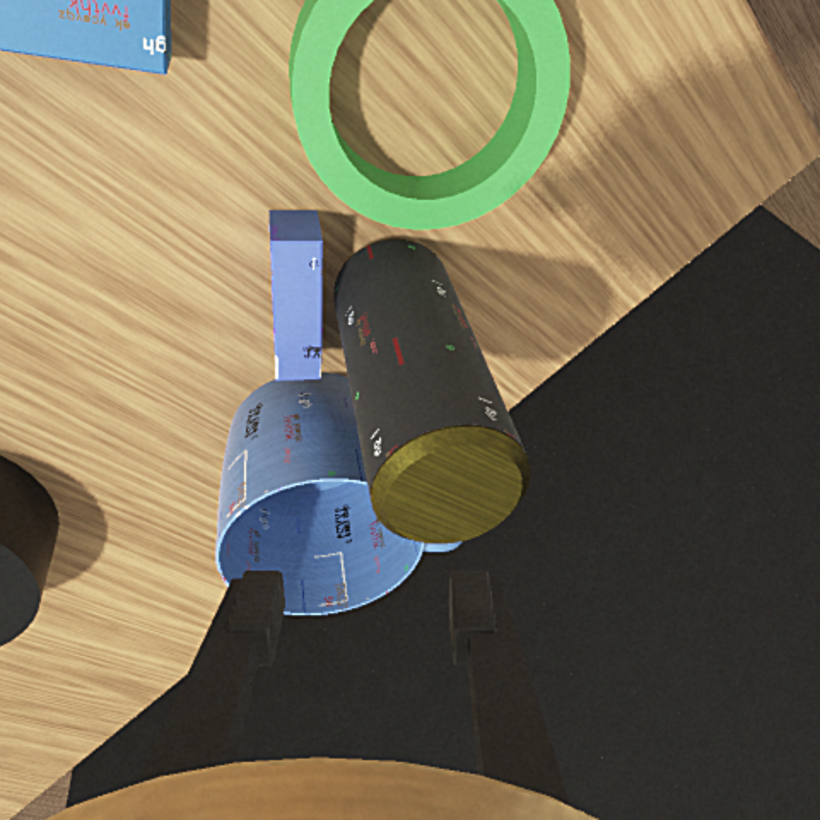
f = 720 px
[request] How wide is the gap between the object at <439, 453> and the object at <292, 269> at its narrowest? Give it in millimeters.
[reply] 7 mm
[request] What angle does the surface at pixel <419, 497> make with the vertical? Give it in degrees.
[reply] 90°
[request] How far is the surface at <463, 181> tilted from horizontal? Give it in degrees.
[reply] 89°
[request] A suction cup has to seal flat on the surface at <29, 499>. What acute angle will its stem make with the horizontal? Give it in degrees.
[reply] 0°
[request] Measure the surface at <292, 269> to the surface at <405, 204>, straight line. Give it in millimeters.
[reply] 51 mm
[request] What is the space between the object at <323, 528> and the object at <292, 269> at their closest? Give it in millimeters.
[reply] 14 mm
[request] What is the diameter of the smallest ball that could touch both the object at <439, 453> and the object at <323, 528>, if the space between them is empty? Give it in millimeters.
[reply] 23 mm
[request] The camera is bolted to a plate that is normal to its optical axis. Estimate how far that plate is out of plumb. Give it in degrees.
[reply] 49°
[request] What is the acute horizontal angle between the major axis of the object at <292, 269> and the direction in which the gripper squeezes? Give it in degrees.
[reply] 86°
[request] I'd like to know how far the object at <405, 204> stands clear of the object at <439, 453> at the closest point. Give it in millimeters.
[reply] 14 mm
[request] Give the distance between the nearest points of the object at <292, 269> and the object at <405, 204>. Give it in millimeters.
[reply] 16 mm
